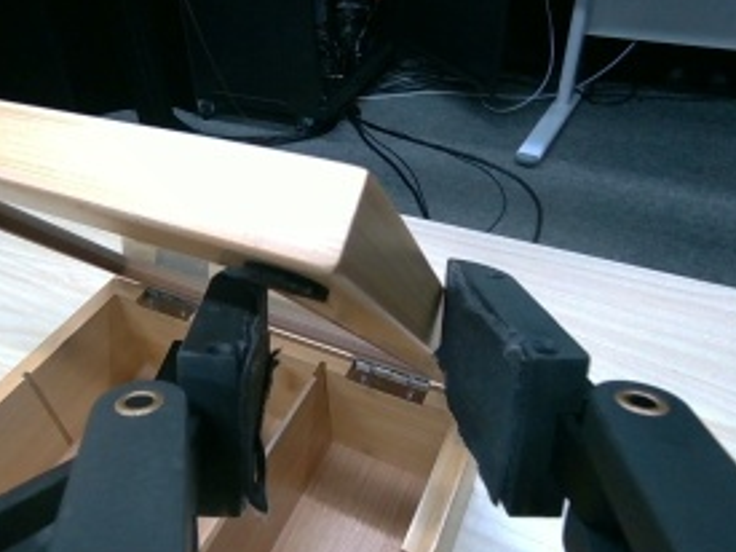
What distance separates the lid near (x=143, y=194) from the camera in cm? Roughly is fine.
8 cm
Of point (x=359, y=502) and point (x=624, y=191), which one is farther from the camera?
point (x=624, y=191)
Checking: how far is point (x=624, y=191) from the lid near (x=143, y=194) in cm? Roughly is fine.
170 cm
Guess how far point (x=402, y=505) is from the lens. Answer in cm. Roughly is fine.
31 cm
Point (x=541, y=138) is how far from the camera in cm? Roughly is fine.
173 cm
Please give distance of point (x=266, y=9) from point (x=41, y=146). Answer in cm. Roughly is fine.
171 cm
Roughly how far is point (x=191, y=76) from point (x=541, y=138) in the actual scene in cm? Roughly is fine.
108 cm
